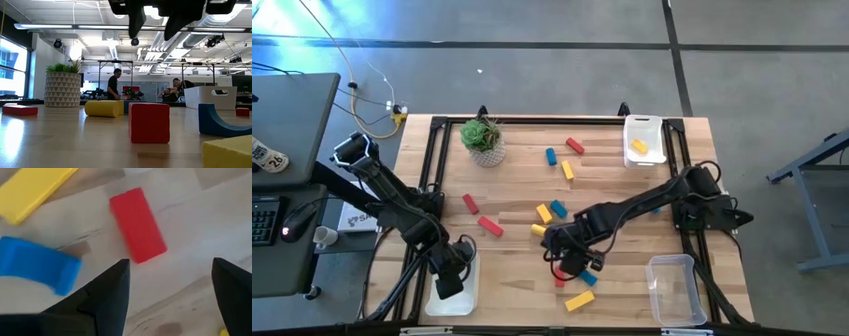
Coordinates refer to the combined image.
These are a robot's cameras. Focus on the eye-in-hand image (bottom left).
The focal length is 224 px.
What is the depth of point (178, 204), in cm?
22.9
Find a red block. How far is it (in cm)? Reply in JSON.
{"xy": [138, 225], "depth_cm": 19.0}
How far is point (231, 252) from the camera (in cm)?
23.7
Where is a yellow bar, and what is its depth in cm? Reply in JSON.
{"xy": [38, 177], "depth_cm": 19.0}
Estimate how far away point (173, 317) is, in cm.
21.9
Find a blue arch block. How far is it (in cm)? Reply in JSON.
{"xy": [35, 264], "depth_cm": 18.5}
